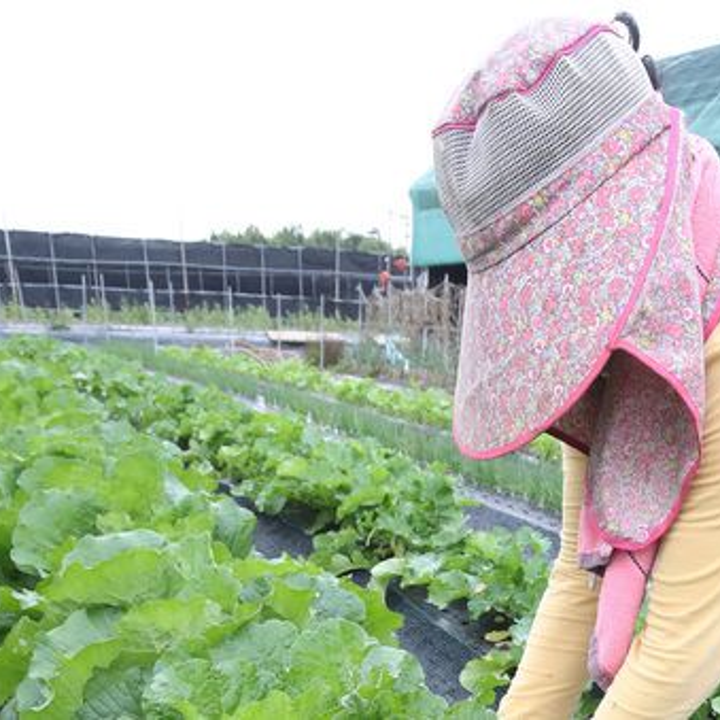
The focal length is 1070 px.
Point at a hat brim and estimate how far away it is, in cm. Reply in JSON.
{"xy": [559, 304], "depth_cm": 84.0}
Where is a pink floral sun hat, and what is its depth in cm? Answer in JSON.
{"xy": [593, 287], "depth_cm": 82.5}
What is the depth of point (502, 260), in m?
0.89
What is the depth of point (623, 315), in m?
0.81
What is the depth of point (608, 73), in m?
0.84
